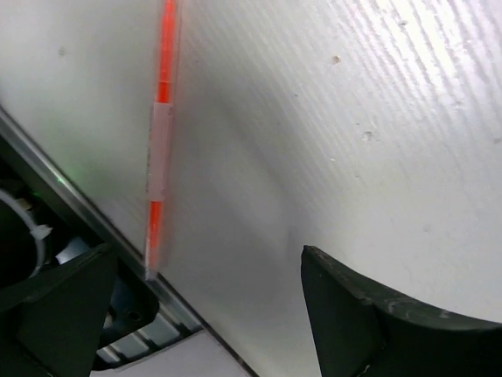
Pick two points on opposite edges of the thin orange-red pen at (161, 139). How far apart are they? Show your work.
Real span ≈ 1.0 cm
Endpoints: (148, 139), (169, 140)
Span in the image = sqrt((169 - 148)^2 + (140 - 139)^2) = 21 px
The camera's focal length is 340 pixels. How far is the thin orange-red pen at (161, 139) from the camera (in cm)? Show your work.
Distance from the camera = focal length * real span / span in the image = 340 * 1.0 / 21 = 16.2 cm
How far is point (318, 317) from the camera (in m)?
0.120
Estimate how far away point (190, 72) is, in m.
0.147
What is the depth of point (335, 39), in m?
0.131
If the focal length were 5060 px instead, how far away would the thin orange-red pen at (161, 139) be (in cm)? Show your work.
Distance from the camera = focal length * real span / span in the image = 5060 * 1.0 / 21 = 241.0 cm
